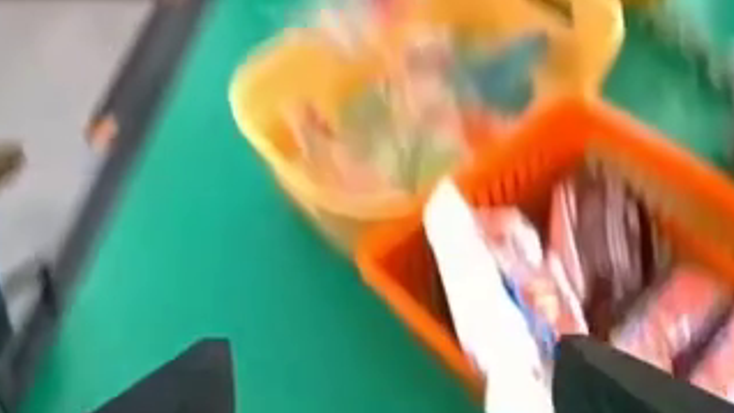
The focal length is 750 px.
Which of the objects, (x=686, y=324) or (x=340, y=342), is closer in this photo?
(x=686, y=324)

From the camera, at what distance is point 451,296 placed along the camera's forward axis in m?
0.246

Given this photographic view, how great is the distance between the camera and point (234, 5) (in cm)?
45.2

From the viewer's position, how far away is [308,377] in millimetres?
302

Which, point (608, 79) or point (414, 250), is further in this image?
point (608, 79)

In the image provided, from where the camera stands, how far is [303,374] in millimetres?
303

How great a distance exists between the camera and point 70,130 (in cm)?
162.0

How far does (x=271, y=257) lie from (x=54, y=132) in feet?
4.748

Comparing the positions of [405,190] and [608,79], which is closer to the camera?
[405,190]

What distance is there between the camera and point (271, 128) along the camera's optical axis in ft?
1.083

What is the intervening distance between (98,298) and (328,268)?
0.108m

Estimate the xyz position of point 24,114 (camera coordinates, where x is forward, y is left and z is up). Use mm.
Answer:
(1672, 781, 210)

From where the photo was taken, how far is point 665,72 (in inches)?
14.73

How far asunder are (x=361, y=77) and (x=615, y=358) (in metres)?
0.278

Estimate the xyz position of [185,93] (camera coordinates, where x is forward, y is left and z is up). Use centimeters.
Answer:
(41.2, 10.0, 6.2)

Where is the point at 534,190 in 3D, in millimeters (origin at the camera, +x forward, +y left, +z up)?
(307, -67, 6)

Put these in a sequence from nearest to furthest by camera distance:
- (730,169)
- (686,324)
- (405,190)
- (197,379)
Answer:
(197,379), (686,324), (405,190), (730,169)

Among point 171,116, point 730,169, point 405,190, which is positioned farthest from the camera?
point 171,116

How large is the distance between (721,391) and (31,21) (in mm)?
1975

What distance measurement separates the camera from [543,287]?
0.239 metres

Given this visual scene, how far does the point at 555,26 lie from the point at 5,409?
0.965 ft

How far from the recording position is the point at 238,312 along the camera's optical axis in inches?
12.77

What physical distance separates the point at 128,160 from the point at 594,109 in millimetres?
232
